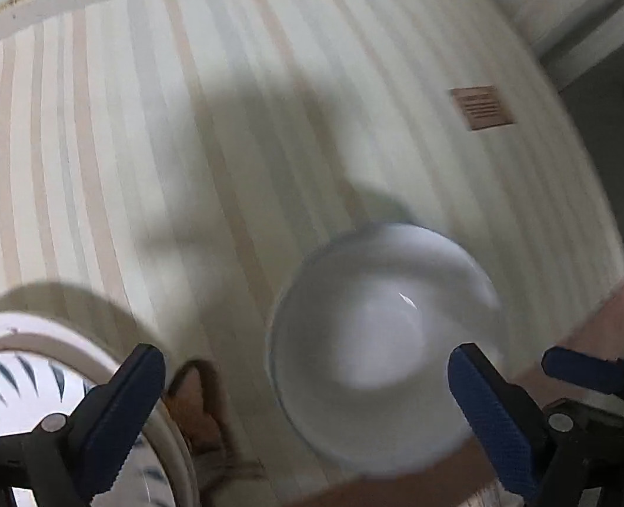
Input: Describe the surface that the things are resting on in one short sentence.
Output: They are on a pale surface with soft beige and grey stripes.
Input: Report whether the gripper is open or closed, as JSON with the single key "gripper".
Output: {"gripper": "open"}
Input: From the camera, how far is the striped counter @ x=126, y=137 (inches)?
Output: Depth: 9.4 in.
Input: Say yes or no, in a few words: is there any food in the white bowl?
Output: No, it's empty.
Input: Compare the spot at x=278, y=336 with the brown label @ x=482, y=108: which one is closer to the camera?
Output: That would be the spot at x=278, y=336.
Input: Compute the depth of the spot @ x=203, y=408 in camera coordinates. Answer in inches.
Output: Approximately 8.6 in.
